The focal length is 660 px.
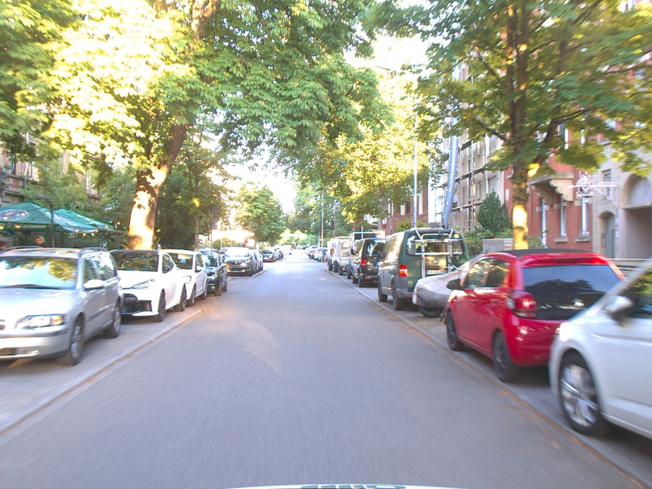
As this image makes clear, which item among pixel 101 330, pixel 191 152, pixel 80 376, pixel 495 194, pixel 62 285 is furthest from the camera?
pixel 495 194

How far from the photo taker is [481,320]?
8.45m

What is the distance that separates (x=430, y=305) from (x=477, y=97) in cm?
461

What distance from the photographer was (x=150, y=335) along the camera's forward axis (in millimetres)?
11554

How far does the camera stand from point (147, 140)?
771 inches

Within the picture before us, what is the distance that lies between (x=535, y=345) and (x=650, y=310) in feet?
8.46

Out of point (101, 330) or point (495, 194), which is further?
point (495, 194)

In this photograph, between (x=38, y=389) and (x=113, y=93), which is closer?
(x=38, y=389)

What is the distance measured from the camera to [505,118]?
622 inches

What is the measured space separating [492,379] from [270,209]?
72.5 meters

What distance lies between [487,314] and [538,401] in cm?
173

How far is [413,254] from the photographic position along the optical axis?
52.7 feet

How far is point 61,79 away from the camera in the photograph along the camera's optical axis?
1428cm

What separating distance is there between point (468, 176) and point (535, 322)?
38598 millimetres

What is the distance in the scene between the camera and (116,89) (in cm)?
1550

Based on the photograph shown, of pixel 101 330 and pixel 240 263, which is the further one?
pixel 240 263

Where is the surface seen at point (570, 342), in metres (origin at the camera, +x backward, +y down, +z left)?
(-5.67, 0.80, -2.10)

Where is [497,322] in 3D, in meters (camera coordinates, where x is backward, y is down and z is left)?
(-7.63, 0.85, -1.98)

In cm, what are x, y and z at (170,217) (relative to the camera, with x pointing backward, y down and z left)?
(-3619, -140, 859)

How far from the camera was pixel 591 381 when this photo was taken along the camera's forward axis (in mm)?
5423

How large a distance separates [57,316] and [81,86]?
24.4ft

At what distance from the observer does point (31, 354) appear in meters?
7.64

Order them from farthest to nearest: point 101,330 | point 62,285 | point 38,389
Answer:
point 101,330 > point 62,285 > point 38,389
